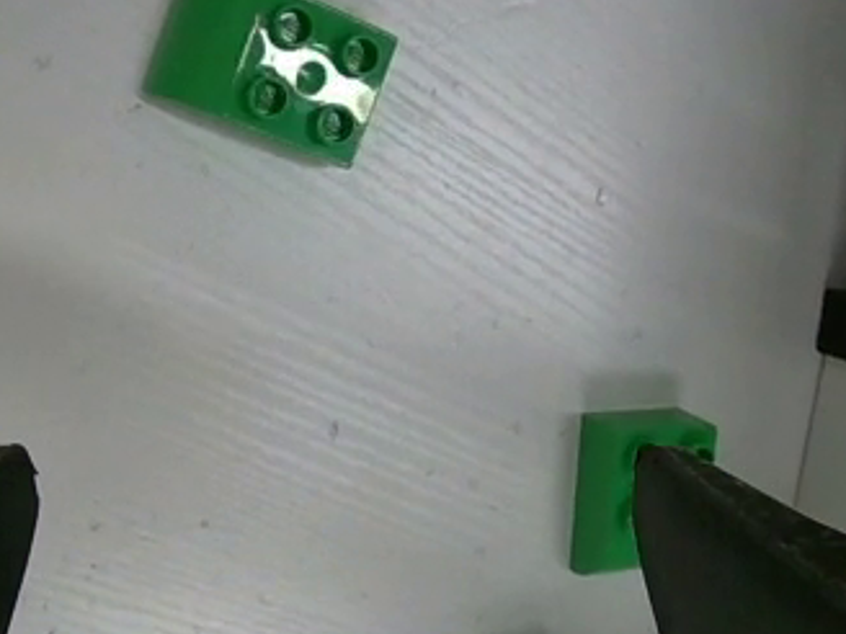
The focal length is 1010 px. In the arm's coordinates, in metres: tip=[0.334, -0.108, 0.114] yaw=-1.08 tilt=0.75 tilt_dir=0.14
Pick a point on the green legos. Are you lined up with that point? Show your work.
Green legos: pixel (277, 70)
Going straight down, the gripper lands at: (214, 348)
Error right in the picture ≈ 0.012 m
Error up in the picture ≈ 0.064 m
Picture right, in the arm's axes = (cos(yaw), sin(yaw)) = (cos(-1.08), sin(-1.08)) = (0.471, -0.882)
Picture up, in the arm's axes = (-sin(yaw), cos(yaw)) = (0.882, 0.471)
Move = error right × picture right + error up × picture up = 0.012 × (0.471, -0.882) + 0.064 × (0.882, 0.471) = (0.062, 0.020) m
Target = tip + move = (0.334, -0.108) + (0.062, 0.020) = (0.396, -0.088) m
Distance to move = √(0.062² + 0.020²) = 0.065 m
Lined up (within 0.02 m)? 0.065 ≥ 0.02, so no
